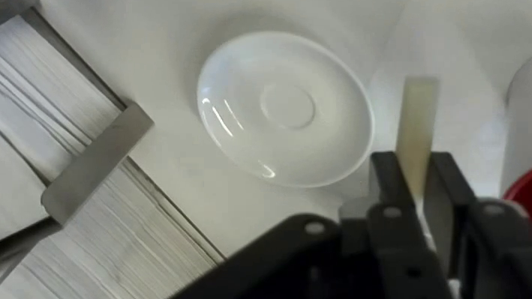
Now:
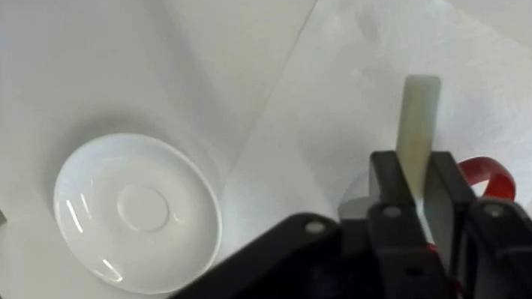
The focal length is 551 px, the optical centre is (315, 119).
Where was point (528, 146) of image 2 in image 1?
out of view
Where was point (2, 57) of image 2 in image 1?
out of view
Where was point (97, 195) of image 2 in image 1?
[239, 95]
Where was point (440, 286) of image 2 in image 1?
on the gripper
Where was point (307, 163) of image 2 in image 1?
[468, 47]
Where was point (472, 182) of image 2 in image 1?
out of view
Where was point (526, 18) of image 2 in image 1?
out of view
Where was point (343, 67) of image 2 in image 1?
out of view
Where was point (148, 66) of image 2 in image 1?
out of view
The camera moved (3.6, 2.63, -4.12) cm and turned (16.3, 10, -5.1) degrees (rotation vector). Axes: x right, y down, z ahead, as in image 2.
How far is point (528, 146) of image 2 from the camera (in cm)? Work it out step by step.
Same point in image 1: out of view, so can't triangulate
Depth by eye ≈ 34.0 cm
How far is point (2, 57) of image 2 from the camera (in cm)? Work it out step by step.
Same point in image 1: out of view, so can't triangulate
Depth by eye ≈ 37.6 cm
